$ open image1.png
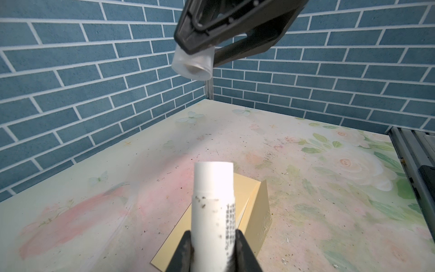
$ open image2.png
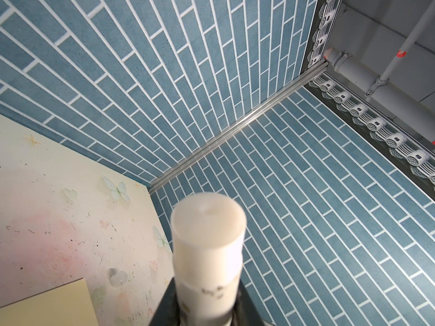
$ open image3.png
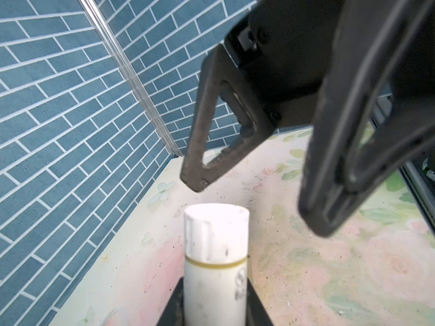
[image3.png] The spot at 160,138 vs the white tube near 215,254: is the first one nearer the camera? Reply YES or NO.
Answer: NO
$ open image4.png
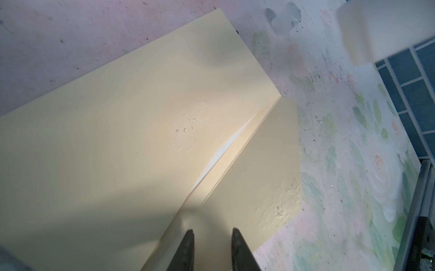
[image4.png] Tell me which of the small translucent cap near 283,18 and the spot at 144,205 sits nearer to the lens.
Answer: spot at 144,205
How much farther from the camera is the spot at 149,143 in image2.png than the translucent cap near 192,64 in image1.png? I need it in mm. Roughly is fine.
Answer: 565
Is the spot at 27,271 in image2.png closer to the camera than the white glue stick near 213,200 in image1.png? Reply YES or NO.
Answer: NO
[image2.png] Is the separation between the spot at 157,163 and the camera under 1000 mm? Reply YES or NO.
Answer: YES
